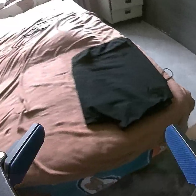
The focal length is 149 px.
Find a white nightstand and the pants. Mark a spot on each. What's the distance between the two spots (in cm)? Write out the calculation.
White nightstand: pixel (123, 5), depth ~ 155.2 cm
Pants: pixel (118, 84), depth ~ 41.5 cm
Gap across the image ~ 93.3 cm
Depth gap = 155.2 - 41.5 = 113.7 cm
Total distance = sqrt(gap across the image**2 + depth gap**2) = sqrt(93.3**2 + 113.7**2) = 147.1 cm
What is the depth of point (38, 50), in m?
0.614
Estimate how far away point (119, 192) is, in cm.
57.5
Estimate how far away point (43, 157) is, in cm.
31.0
